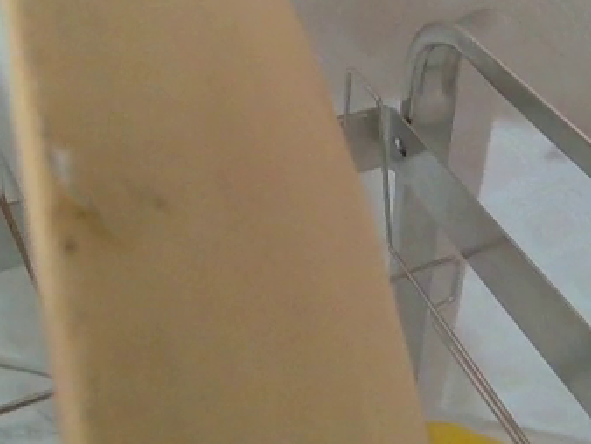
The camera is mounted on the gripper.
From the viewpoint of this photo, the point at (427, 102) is 256mm away.
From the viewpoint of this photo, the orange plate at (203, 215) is 59mm away.
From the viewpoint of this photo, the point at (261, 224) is 64mm away.
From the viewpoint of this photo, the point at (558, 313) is 197mm away.
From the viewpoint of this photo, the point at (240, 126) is 67mm away.
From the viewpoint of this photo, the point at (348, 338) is 69mm away.
